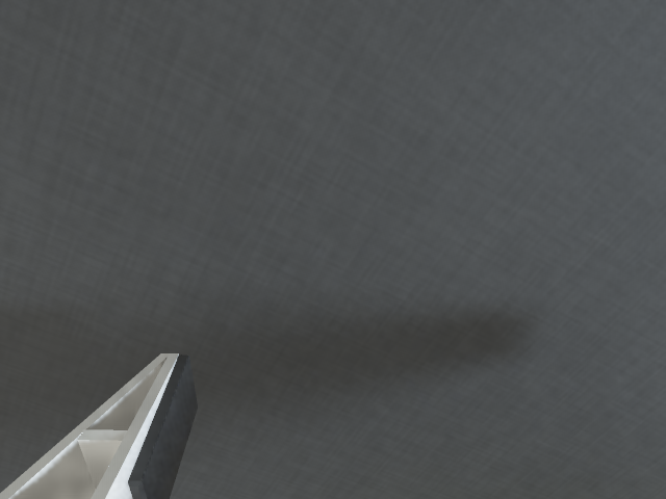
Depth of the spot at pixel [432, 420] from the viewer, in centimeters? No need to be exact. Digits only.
13
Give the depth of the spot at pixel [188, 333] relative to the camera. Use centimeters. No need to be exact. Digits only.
12
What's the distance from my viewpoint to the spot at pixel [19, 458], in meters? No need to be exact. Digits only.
0.14
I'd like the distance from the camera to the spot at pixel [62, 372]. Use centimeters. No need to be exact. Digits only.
12
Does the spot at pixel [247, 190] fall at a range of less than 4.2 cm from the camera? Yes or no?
No.
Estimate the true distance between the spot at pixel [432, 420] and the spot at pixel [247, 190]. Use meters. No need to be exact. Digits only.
0.08
